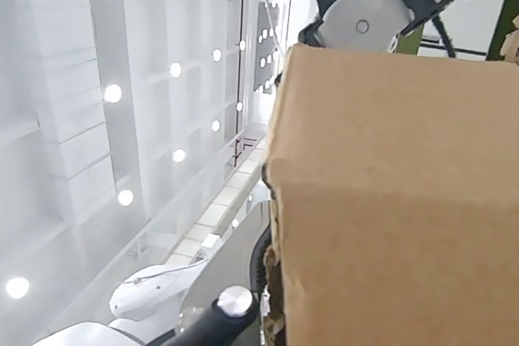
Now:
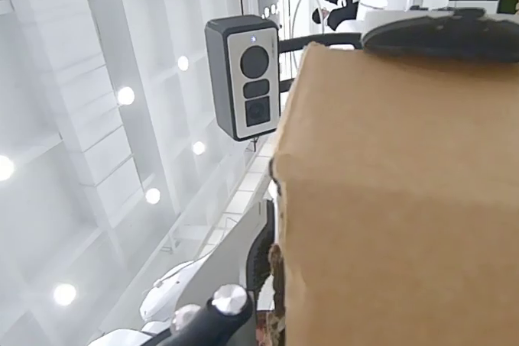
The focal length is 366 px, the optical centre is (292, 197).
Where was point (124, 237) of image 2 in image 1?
[89, 235]
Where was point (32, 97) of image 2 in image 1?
[16, 80]
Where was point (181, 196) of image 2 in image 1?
[154, 202]
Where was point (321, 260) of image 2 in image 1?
moved
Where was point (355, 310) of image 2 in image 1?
moved
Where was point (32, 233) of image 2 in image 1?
out of view
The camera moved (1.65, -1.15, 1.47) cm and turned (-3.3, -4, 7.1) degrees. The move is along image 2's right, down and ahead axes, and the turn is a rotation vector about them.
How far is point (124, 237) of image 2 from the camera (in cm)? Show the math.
In image 1: (89, 235)
Lens distortion: small
Without the rotation = (89, 235) rotated by (3.3, 4, -7.1) degrees = (127, 235)
Disparity in x = 127 − 124 = 3 px, too small to triangulate
Estimated depth ≈ 458.9 cm
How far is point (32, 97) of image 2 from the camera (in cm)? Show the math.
In image 1: (16, 80)
Lens distortion: too large to triangulate
Estimated depth ≈ 358.8 cm
